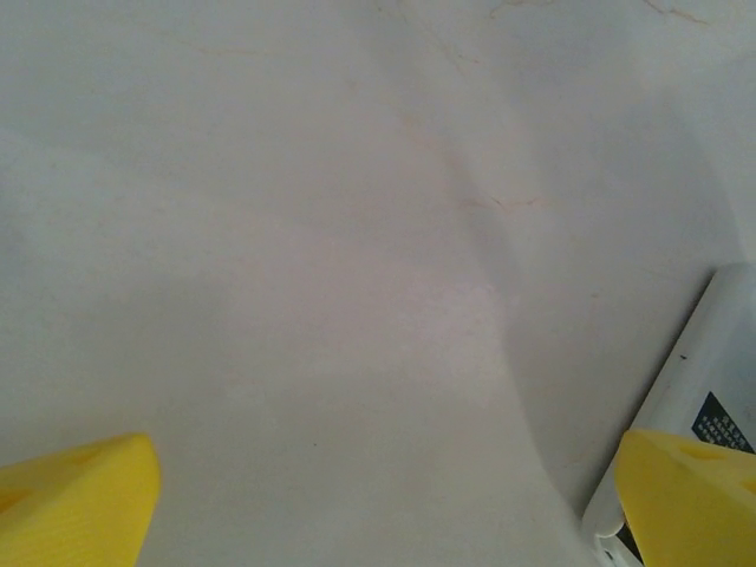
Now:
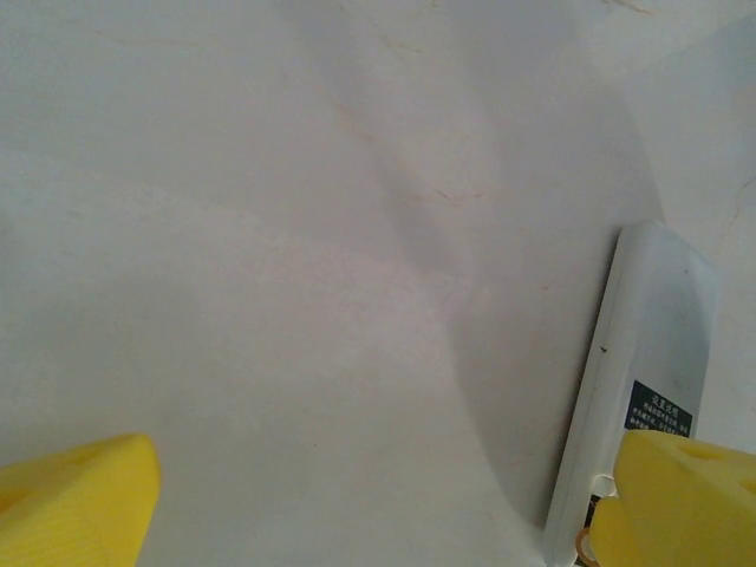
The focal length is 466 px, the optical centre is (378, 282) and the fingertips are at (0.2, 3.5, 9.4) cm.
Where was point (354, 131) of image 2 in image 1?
[413, 138]
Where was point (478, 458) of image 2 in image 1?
[528, 457]
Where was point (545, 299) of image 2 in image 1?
[601, 307]
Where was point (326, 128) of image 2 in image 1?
[386, 134]
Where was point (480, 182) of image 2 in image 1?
[533, 189]
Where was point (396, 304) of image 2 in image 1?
[439, 308]
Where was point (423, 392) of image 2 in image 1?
[470, 392]
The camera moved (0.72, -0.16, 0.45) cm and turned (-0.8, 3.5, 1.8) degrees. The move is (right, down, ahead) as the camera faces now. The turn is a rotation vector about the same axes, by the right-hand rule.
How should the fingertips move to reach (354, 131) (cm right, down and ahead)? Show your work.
In image 1: (413, 138)
Lens distortion: small
Corrected for the turn = (413, 138) rotated by (0.8, -3.5, -1.8) degrees = (380, 131)
Disparity in x = 380 − 354 = 26 px
Pixels from centre = 380 − 378 = 2 px
Depth = (focal length × move right − pixels from centre × move ahead) / disparity = (466 × 0.72 − 2 × 0.45) / 26 = (335.52 − 0.9) / 26 = 334.62 / 26 = 12.9 cm
Right of the camera = (x − centre x) × depth / focal length = (354 − 378) × 12.9 / 466 = -0.7 cm
Down from the camera = (y − centre y) × depth / focal length = (131 − 282) × 12.9 / 466 = -4.2 cm
Offset = (right, down, depth) − fingertips = (-0.7, -4.2, 12.9) − (0.2, 3.5, 9.4) = (-0.9, -7.7, 3.5) cm
Between the fingers? no
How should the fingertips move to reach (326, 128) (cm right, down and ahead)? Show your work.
In image 1: (386, 134)
Lens distortion: small
Corrected for the turn = (386, 134) rotated by (0.8, -3.5, -1.8) degrees = (353, 127)
Disparity in x = 353 − 326 = 27 px
Pixels from centre = 353 − 378 = -25 px
Depth = (focal length × move right − pixels from centre × move ahead) / disparity = (466 × 0.72 − (-25) × 0.45) / 27 = (335.52 − (-11.25)) / 27 = 346.77 / 27 = 12.8 cm
Right of the camera = (x − centre x) × depth / focal length = (326 − 378) × 12.8 / 466 = -1.4 cm
Down from the camera = (y − centre y) × depth / focal length = (128 − 282) × 12.8 / 466 = -4.2 cm
Offset = (right, down, depth) − fingertips = (-1.4, -4.2, 12.8) − (0.2, 3.5, 9.4) = (-1.6, -7.7, 3.4) cm
Between the fingers? no
